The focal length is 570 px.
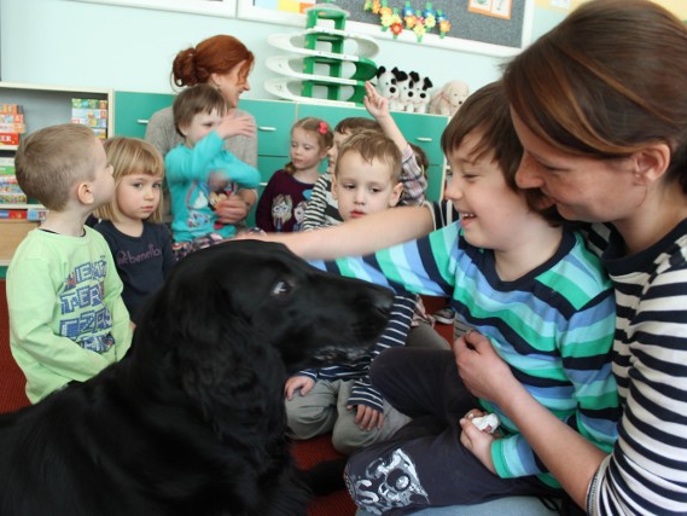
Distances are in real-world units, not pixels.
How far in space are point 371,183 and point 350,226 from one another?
2.39 feet

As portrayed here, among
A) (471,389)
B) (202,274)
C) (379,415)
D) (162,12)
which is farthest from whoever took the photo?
(162,12)

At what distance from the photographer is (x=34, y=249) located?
62.0 inches

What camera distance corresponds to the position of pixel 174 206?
260 centimetres

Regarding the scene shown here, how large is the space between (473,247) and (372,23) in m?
3.79

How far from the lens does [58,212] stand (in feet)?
5.63

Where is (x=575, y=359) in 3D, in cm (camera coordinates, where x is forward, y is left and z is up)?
(99, -40, -18)

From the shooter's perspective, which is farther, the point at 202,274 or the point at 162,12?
the point at 162,12

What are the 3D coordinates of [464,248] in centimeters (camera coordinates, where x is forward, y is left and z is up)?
(116, -24, 2)

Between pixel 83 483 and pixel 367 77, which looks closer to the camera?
pixel 83 483

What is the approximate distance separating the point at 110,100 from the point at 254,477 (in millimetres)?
3058

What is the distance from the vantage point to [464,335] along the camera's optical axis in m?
1.20

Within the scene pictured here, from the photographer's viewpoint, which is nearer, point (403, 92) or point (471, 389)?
point (471, 389)

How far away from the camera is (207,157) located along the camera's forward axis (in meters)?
2.42

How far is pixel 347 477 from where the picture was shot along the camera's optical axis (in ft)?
4.12

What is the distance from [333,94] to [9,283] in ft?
9.86

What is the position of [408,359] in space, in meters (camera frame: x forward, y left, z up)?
(1.43, -0.16, -0.25)

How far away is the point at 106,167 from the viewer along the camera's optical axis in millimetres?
1800

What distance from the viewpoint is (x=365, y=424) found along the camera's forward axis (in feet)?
5.48

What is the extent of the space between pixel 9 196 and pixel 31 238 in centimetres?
228

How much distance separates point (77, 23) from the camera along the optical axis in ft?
12.2

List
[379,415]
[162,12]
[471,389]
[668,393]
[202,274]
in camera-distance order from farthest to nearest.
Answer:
[162,12] → [379,415] → [471,389] → [202,274] → [668,393]

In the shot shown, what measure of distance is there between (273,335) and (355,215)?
1078 millimetres
